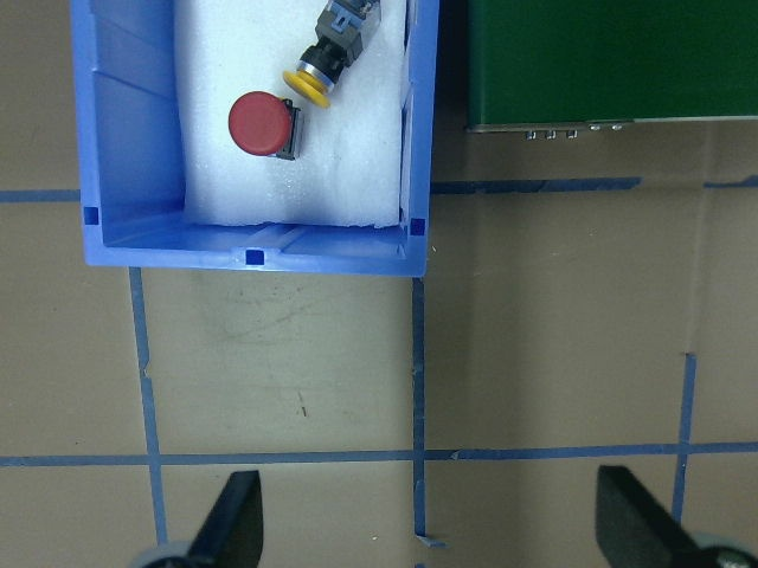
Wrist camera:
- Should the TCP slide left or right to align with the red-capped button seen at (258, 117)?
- From what I can see, left.
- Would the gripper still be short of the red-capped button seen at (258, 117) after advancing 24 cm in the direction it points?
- no
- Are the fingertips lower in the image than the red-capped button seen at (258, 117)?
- Yes.
